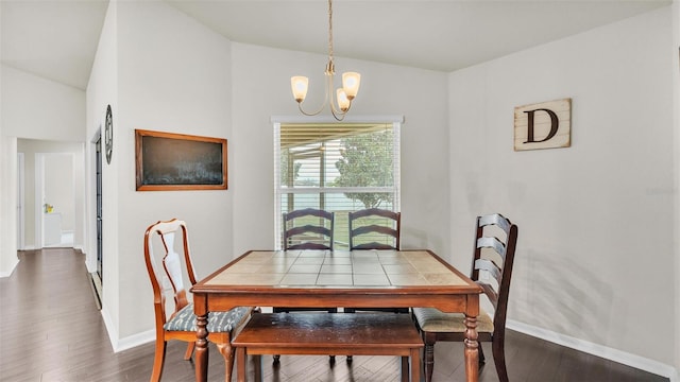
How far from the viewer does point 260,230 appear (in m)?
3.59

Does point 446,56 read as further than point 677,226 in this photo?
Yes

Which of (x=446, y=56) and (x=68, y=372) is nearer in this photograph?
(x=68, y=372)

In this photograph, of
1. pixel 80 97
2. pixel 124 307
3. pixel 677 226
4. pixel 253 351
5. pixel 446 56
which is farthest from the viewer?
pixel 80 97

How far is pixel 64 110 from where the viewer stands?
5289 mm

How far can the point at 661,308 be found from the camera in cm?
234

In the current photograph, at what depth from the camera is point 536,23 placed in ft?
8.48

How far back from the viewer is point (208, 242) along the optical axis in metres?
3.29

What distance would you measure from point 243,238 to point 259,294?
1.88 metres

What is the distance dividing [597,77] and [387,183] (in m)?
1.96

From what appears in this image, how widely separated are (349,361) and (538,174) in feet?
7.24

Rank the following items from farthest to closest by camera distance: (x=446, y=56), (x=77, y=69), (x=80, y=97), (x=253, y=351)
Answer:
(x=80, y=97) > (x=77, y=69) > (x=446, y=56) > (x=253, y=351)

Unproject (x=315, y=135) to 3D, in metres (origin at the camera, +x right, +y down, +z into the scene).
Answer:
(-0.26, -0.59, 3.62)

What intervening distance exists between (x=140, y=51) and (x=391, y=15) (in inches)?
79.8

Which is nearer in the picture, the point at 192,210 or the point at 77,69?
the point at 192,210

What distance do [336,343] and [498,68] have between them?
9.36 ft

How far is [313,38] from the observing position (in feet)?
10.6

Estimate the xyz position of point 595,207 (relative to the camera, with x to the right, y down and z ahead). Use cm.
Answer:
(197, 13, 264)

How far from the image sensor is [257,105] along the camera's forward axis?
354 cm

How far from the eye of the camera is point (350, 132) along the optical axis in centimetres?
363

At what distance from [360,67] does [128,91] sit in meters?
2.17

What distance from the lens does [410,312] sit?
264cm

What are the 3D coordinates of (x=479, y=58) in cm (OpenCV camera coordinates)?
(133, -126, 325)
